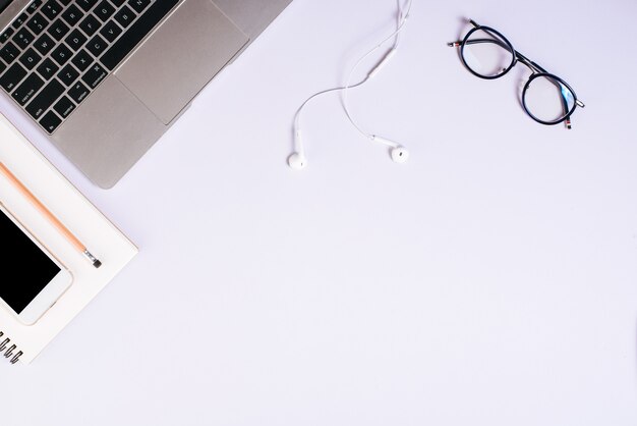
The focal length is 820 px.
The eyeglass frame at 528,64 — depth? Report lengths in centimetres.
80.1 cm
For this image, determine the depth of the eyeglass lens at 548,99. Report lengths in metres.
0.807 m
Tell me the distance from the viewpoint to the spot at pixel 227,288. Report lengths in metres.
0.805 m
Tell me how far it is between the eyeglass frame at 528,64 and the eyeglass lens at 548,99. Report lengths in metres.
0.040 m
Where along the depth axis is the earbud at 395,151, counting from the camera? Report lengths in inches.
31.2 in
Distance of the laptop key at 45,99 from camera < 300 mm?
Nope
